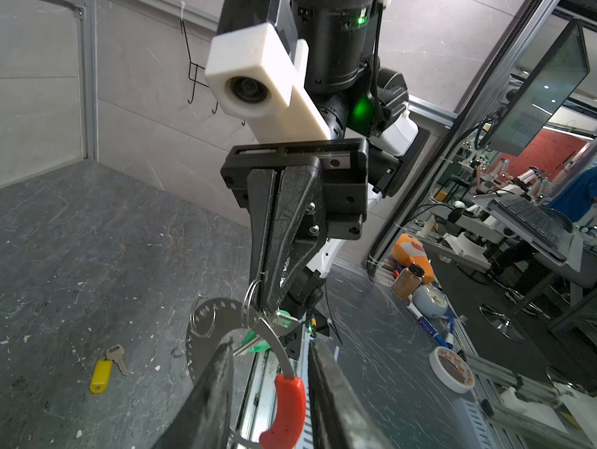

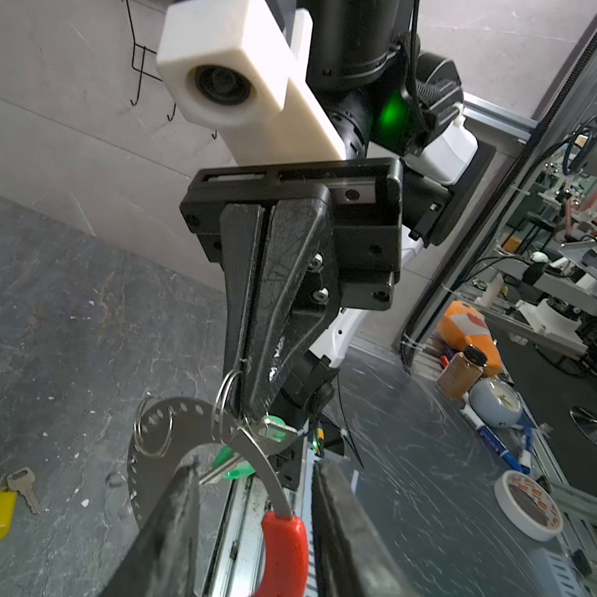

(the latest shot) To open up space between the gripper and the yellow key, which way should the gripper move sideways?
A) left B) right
B) right
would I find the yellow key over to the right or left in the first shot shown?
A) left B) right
A) left
